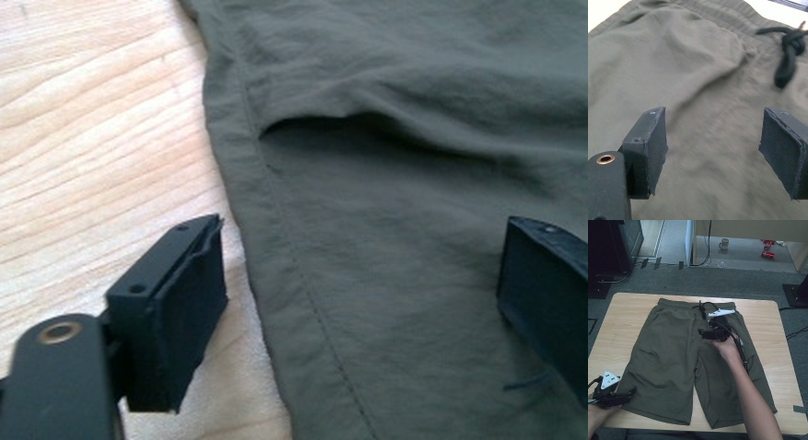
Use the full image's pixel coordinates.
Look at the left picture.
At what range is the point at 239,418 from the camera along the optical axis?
0.314 feet

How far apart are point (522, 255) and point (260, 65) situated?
0.101 metres

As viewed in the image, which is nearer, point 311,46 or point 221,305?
point 221,305

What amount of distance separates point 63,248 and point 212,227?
5.3cm

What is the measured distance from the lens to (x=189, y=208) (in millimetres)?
120

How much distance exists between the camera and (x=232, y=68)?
138 mm

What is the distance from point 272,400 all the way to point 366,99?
84 millimetres

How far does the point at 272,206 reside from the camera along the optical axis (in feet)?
0.378

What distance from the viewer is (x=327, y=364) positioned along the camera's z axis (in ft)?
0.273

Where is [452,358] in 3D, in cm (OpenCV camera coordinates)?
(3.4, 3.0, 8.2)

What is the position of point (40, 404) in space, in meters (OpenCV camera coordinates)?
(-0.031, 0.023, 0.052)

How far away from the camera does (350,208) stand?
0.098 metres

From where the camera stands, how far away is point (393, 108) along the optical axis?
10.8 centimetres

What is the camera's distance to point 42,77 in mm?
149

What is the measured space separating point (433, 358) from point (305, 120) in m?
0.077

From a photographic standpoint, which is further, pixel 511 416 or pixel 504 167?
pixel 504 167
